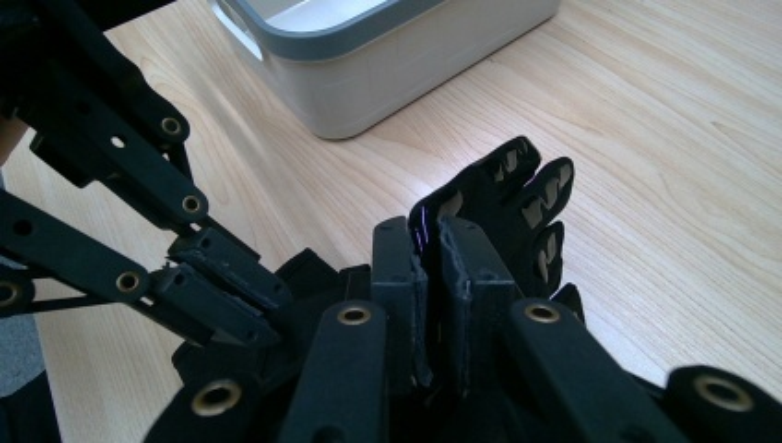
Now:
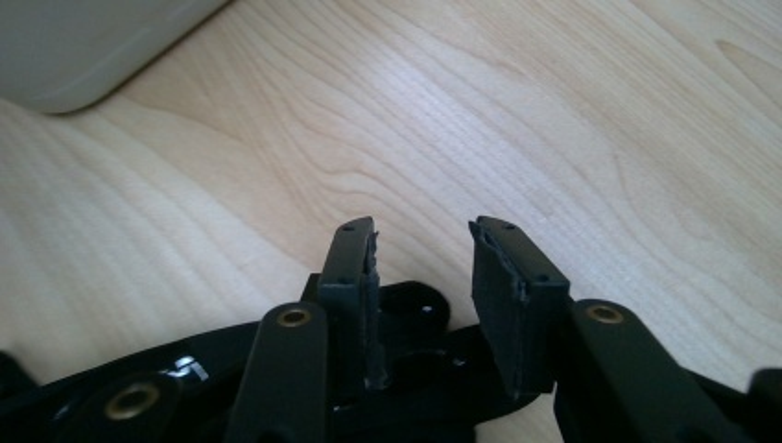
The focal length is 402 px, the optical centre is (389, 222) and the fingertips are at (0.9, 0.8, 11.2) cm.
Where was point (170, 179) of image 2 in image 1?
[400, 174]
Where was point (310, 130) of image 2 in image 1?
[482, 154]
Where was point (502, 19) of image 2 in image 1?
[586, 106]
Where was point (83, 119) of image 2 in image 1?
[347, 143]
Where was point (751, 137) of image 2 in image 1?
[739, 168]
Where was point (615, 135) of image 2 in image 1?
[659, 164]
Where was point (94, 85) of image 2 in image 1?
[360, 126]
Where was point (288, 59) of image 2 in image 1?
[465, 121]
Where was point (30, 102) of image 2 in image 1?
[327, 131]
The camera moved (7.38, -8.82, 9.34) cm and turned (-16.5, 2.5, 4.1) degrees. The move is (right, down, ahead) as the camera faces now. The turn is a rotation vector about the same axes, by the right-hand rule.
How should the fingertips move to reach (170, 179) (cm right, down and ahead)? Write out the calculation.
In image 1: (400, 174)
Lens distortion: small
Corrected for the turn = (400, 174) rotated by (16.5, -2.5, -4.1) degrees = (374, 49)
Disparity in x = 374 − 170 = 204 px
Pixels from centre = 374 − 389 = -15 px
Depth = (focal length × move right − pixels from centre × move ahead) ÷ disparity = (402 × 7.38 − (-15) × 9.34) ÷ 204 = (2966.76 − (-140.1)) ÷ 204 = 3106.86 ÷ 204 = 15.2 cm
Right of the camera = (x − centre x) × depth ÷ focal length = (170 − 389) × 15.2 ÷ 402 = -8.3 cm
Down from the camera = (y − centre y) × depth ÷ focal length = (179 − 222) × 15.2 ÷ 402 = -1.6 cm
From the fingertips = (right, down, depth) − fingertips = (-8.3, -1.6, 15.2) − (0.9, 0.8, 11.2) = (-9.2, -2.4, 4.0) cm
Would the fingertips close on that exact spot? no
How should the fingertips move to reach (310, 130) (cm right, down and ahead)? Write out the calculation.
In image 1: (482, 154)
Lens distortion: small
Corrected for the turn = (482, 154) rotated by (16.5, -2.5, -4.1) degrees = (462, 20)
Disparity in x = 462 − 310 = 152 px
Pixels from centre = 462 − 389 = 73 px
Depth = (focal length × move right − pixels from centre × move ahead) ÷ disparity = (402 × 7.38 − 73 × 9.34) ÷ 152 = (2966.76 − 681.82) ÷ 152 = 2284.94 ÷ 152 = 15.0 cm
Right of the camera = (x − centre x) × depth ÷ focal length = (310 − 389) × 15.0 ÷ 402 = -2.9 cm
Down from the camera = (y − centre y) × depth ÷ focal length = (130 − 222) × 15.0 ÷ 402 = -3.4 cm
From the fingertips = (right, down, depth) − fingertips = (-2.9, -3.4, 15.0) − (0.9, 0.8, 11.2) = (-3.8, -4.2, 3.8) cm
Would the fingertips close on that exact spot? no
